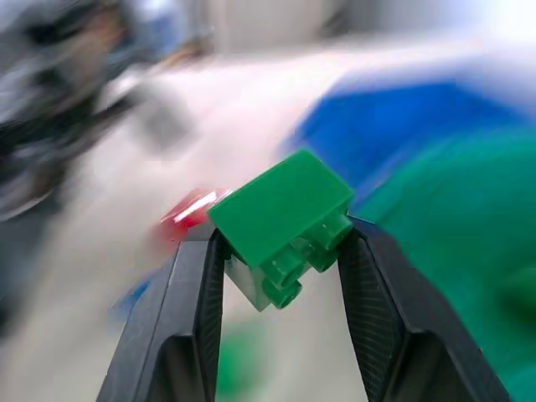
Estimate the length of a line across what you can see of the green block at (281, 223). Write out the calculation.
Actual size ≈ 3.2 cm
Edges: (248, 184), (322, 271)
Size in pixels = √((322 − 248)² + (271 − 184)²) = 114 px
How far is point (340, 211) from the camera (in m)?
0.087
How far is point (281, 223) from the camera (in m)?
0.082
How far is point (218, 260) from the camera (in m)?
0.083
